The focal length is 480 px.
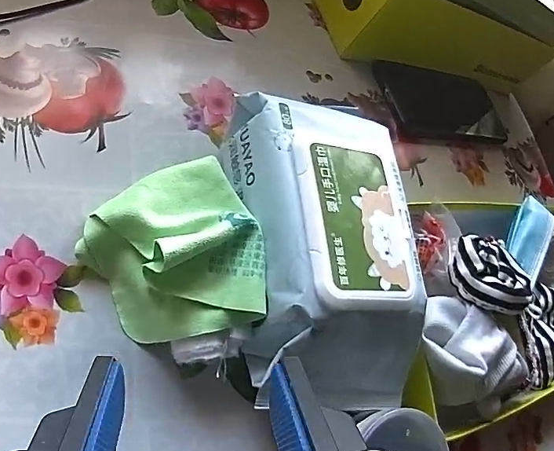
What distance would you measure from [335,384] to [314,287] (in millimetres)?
61

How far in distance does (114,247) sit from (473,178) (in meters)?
0.332

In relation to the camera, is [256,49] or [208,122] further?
[256,49]

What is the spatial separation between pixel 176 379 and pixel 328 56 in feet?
0.946

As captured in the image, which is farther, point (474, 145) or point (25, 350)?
point (474, 145)

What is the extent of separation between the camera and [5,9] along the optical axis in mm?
269

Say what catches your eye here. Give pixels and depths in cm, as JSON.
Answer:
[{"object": "wipes pack", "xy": [337, 248], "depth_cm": 22.9}]

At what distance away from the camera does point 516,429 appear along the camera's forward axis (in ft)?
1.112

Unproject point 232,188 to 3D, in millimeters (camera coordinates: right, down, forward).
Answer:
(-23, -19, 255)

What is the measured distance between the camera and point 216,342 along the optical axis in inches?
8.93

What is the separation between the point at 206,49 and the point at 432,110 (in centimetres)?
21.0

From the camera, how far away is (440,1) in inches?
13.72

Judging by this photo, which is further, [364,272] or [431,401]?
[431,401]

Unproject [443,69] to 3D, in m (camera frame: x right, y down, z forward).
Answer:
(0.173, -0.156, 0.452)

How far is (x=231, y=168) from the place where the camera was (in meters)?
0.275

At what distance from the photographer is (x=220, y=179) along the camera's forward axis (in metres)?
0.254

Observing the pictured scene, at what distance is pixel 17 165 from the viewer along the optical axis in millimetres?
236

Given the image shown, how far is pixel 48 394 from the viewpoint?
203mm
